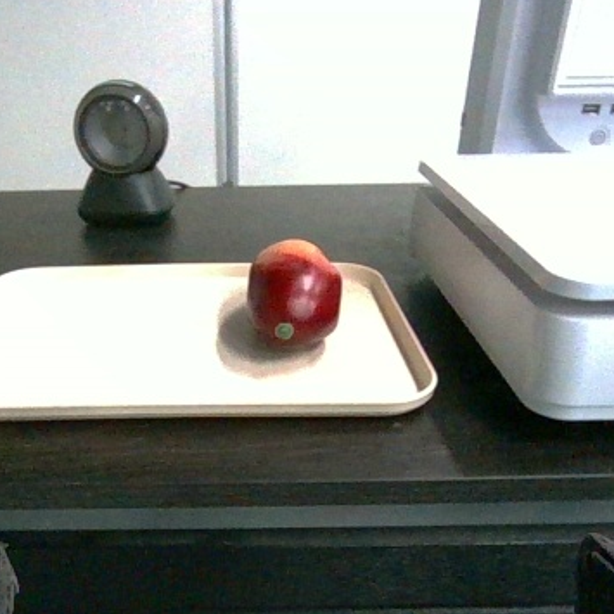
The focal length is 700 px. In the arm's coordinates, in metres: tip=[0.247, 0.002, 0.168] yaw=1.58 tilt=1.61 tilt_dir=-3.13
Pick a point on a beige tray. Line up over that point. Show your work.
Beige tray: pixel (146, 351)
Spot straight below the gripper: below the image
Offset right in the image ≈ -0.062 m
Offset up in the image ≈ 0.347 m
Image right, in the arm's axes = (cos(yaw), sin(yaw)) = (cos(1.58), sin(1.58)) = (-0.009, 1.000)
Image up, in the arm's axes = (-sin(yaw), cos(yaw)) = (-1.000, -0.009)
Move = offset right · image right + offset up · image up = -0.062 · (-0.009, 1.000) + 0.347 · (-1.000, -0.009) = (-0.346, -0.065) m
Goal = tip + move = (0.247, 0.002) + (-0.346, -0.065) = (-0.099, -0.063) m
Length of the move = √((-0.346)² + (-0.065)²) = 0.352 m
Lined up before the move (within 0.02 m)? 0.352 ≥ 0.02, so no
